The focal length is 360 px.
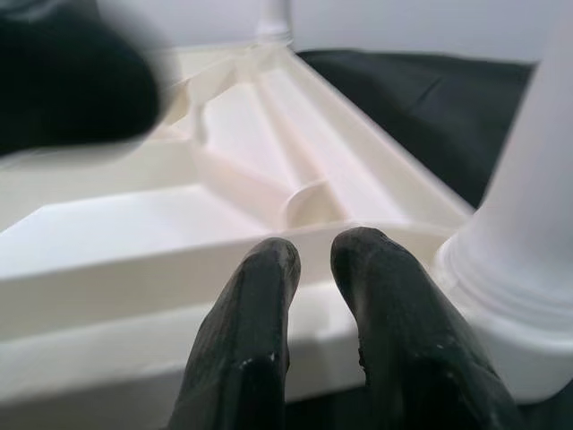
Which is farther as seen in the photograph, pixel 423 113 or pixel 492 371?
pixel 423 113

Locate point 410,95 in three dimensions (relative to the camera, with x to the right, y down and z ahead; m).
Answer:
(0.113, -0.106, 0.334)

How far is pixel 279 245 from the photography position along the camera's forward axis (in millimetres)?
89

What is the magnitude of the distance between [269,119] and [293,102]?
0.032 meters

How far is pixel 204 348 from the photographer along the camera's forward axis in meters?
0.062

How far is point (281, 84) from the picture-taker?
0.351 meters

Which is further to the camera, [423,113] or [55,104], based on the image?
[423,113]

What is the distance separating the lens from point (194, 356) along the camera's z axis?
0.064 metres

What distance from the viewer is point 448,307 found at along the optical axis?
0.064 metres

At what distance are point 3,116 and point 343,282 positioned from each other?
2.93 inches

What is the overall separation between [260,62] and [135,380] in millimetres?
406

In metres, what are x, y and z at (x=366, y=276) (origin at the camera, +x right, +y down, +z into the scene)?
(0.017, 0.014, 0.076)

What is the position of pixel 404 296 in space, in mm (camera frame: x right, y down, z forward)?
(21, 15, 65)

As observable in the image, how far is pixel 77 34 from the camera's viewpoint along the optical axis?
0.054 m

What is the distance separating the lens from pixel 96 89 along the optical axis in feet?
0.189

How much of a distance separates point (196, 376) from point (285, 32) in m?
0.492

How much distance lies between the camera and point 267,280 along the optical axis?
0.234ft

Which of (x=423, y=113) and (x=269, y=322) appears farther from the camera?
(x=423, y=113)

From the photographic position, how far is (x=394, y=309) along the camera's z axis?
63 mm
